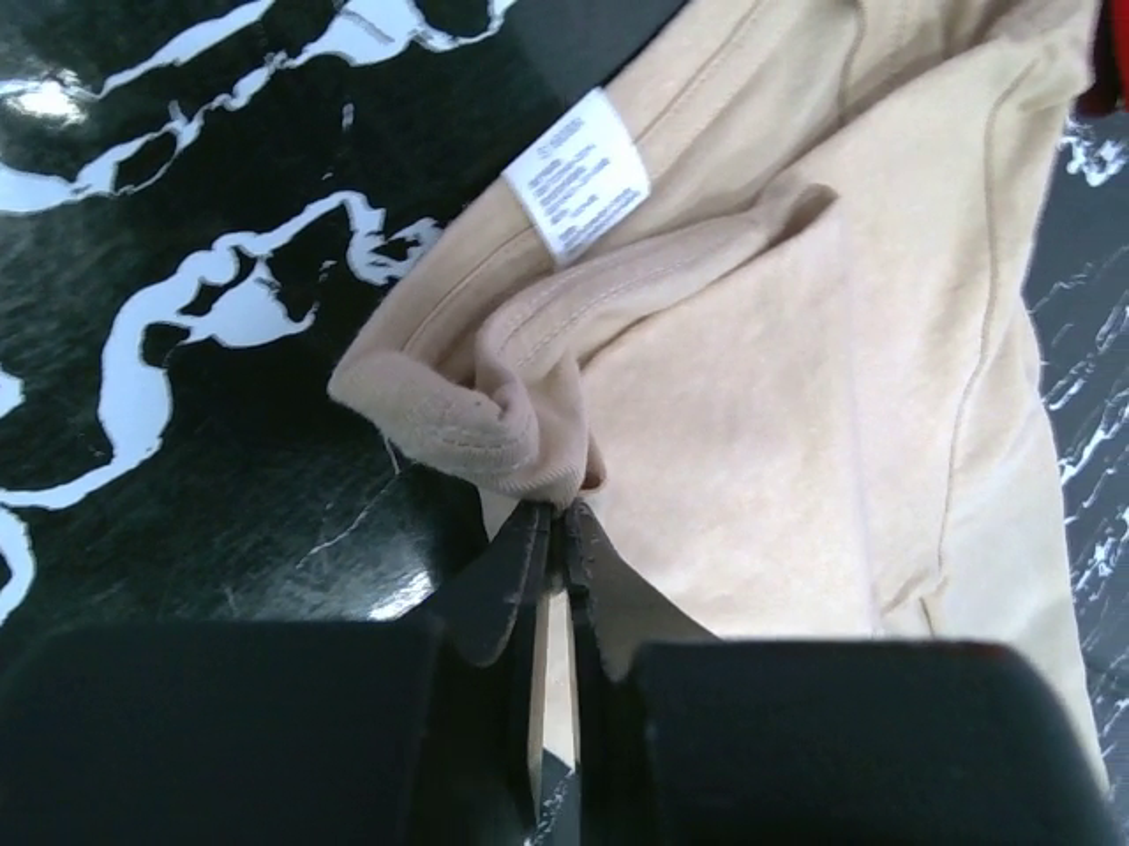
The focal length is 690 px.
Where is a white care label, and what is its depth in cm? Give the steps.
Location: (577, 180)
Endpoints: (543, 134), (618, 221)
Apparent size = √((618 − 543)² + (221 − 134)²) = 115 px
Actual size ≈ 2.6 cm
Depth = focal length × actual size ÷ apparent size = 690 × 2.6 ÷ 115 = 15.6 cm
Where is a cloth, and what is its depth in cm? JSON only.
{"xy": [782, 378], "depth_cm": 19.3}
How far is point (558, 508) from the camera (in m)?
0.138
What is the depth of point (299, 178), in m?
0.133
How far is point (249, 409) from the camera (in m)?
0.142
